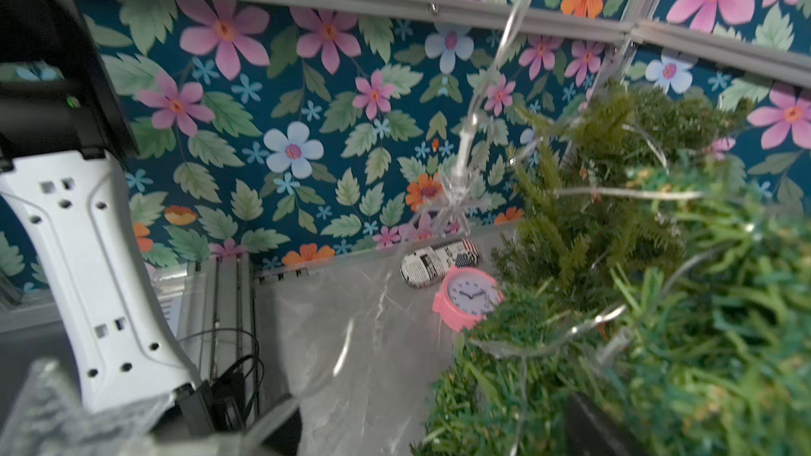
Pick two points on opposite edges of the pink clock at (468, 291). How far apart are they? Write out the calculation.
Actual size ≈ 11.2 cm
Edges: (441, 317), (487, 274)
Size in the image = √((487 - 441)² + (317 - 274)²) = 63 px
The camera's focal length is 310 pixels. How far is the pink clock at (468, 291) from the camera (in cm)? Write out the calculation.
Distance = focal length × actual size / size in the image = 310 × 11.2 / 63 = 55.1 cm
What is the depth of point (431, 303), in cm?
54.6
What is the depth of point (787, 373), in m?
0.072
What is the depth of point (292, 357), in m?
0.439
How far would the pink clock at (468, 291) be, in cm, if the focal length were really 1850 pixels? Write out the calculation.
Distance = focal length × actual size / size in the image = 1850 × 11.2 / 63 = 328.9 cm
